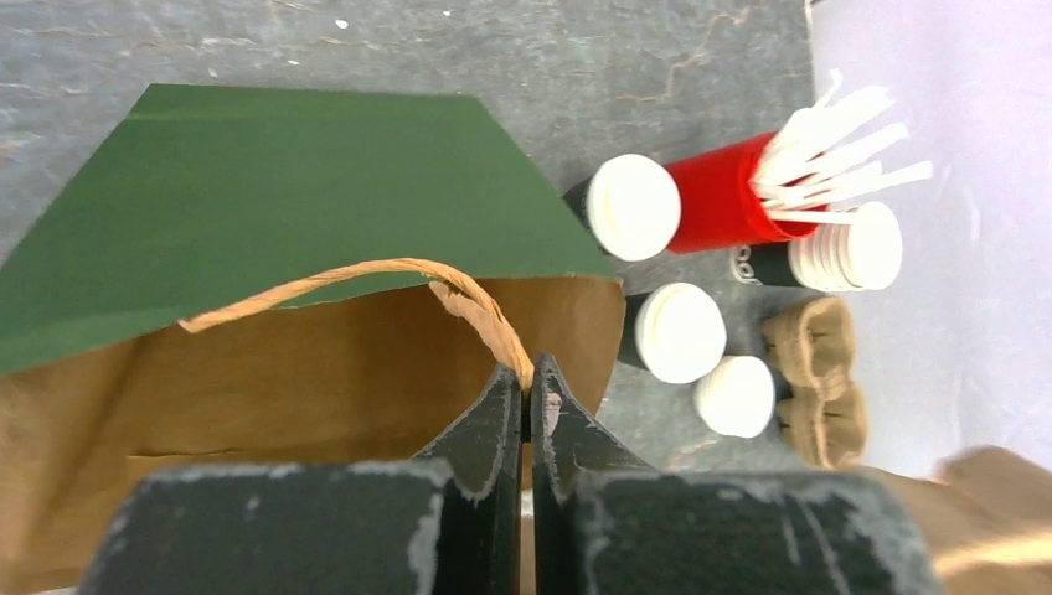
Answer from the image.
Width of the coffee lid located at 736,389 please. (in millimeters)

roughly 98 mm

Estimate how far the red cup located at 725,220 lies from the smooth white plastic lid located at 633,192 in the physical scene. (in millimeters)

roughly 118 mm

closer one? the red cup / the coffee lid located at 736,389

the red cup

